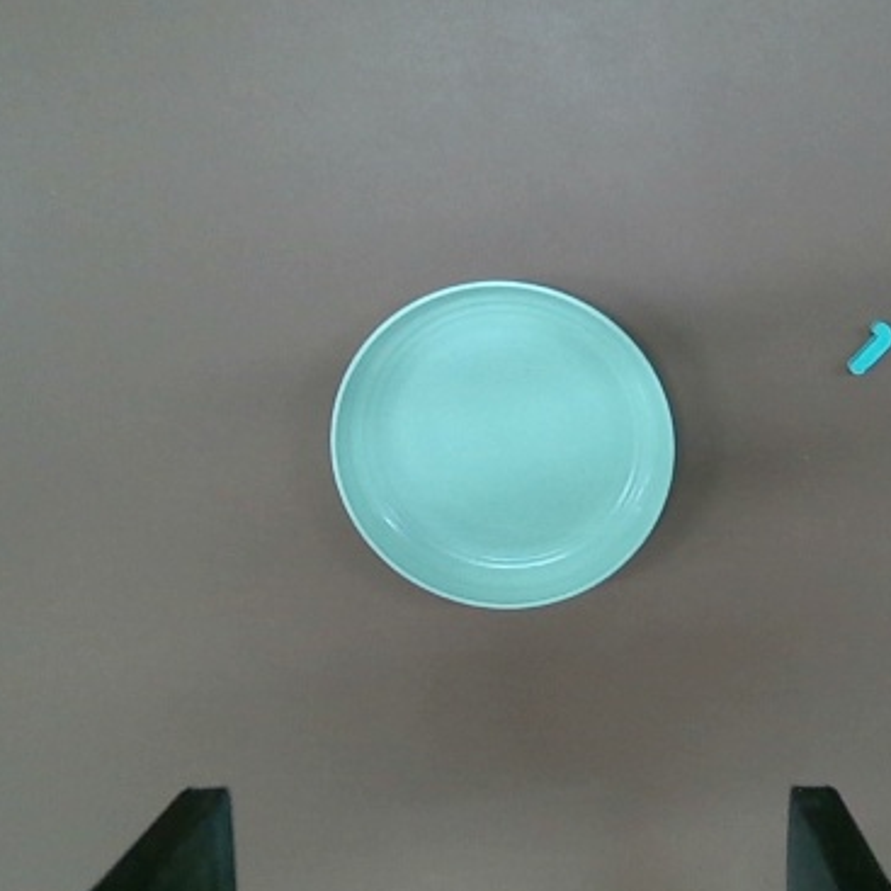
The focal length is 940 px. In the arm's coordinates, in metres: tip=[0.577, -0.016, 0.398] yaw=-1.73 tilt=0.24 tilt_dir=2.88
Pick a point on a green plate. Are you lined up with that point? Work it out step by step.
Green plate: pixel (503, 423)
Going straight down, the gripper lands at: (570, 336)
Error right in the picture ≈ -0.040 m
Error up in the picture ≈ -0.051 m
Picture right, in the arm's axes = (cos(yaw), sin(yaw)) = (cos(-1.73), sin(-1.73)) = (-0.159, -0.987)
Picture up, in the arm's axes = (-sin(yaw), cos(yaw)) = (0.987, -0.159)
Move = error right × picture right + error up × picture up = -0.040 × (-0.159, -0.987) + (-0.051) × (0.987, -0.159) = (-0.044, 0.048) m
New position = tip + move = (0.577, -0.016) + (-0.044, 0.048) = (0.533, 0.032) m
Length of the move = √((-0.044)² + 0.048²) = 0.065 m
Lined up (within 0.02 m)? 0.065 ≥ 0.02, so no
